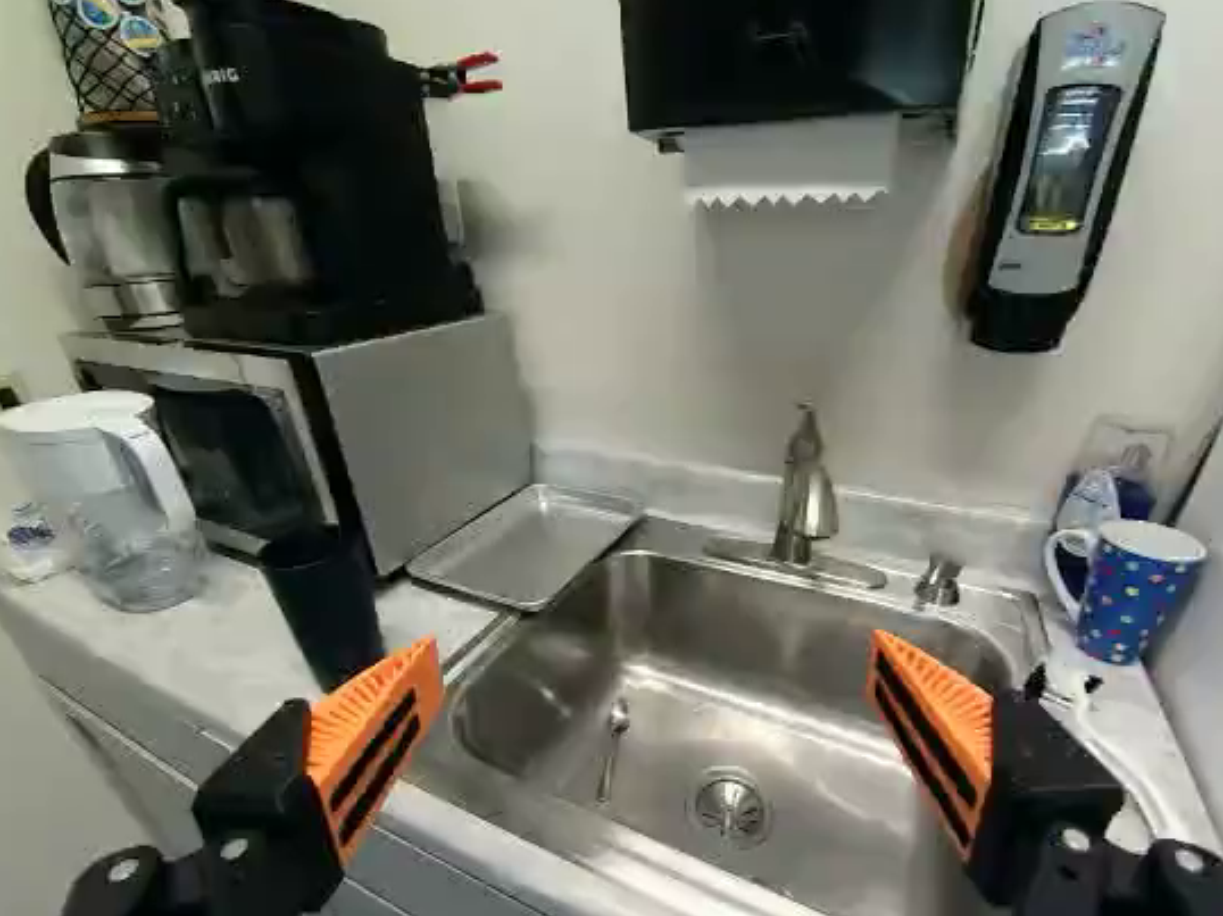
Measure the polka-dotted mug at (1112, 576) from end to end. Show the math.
True size ≈ 14.3 cm
Opposite edges: (1079, 644), (1140, 522)
Apparent size = √((1140 − 1079)² + (644 − 522)²) = 136 px
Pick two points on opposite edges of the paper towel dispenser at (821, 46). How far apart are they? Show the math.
True size ≈ 28.1 cm
Opposite edges: (624, 46), (967, 46)
Apparent size = 967 − 624 = 343 px
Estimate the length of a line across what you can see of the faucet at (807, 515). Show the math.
True size ≈ 17.6 cm
Opposite edges: (800, 565), (820, 437)
Apparent size = √((820 − 800)² + (565 − 437)²) = 130 px
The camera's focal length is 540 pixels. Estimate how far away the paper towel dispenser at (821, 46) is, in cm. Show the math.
Distance from the camera = focal length × true size ÷ apparent size = 540 × 28.1 ÷ 343 = 44.2 cm
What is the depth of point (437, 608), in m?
0.69
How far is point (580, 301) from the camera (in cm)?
83.8
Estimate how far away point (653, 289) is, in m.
0.79
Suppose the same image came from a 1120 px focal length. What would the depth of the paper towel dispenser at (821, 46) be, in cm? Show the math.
Distance from the camera = focal length × true size ÷ apparent size = 1120 × 28.1 ÷ 343 = 91.8 cm
